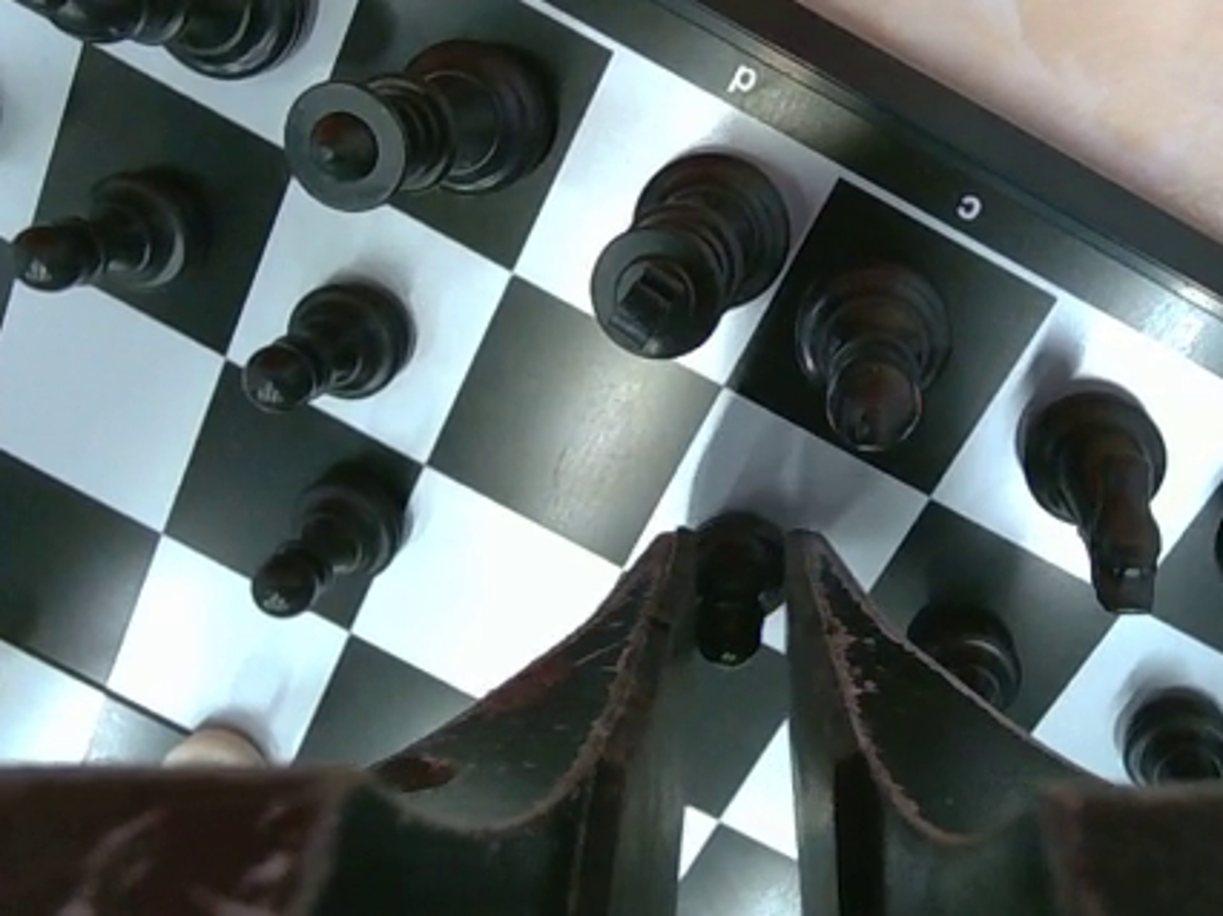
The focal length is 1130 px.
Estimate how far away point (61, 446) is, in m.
0.16
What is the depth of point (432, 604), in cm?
16.6
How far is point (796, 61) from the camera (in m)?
0.14
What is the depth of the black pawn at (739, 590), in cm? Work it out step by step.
Physical size: about 2.1 cm
Edge pixels: (739, 512), (739, 664)
Size in the image = 664 - 512 = 152 px
Distance = focal length * physical size / size in the image = 1130 * 2.1 / 152 = 15.6 cm
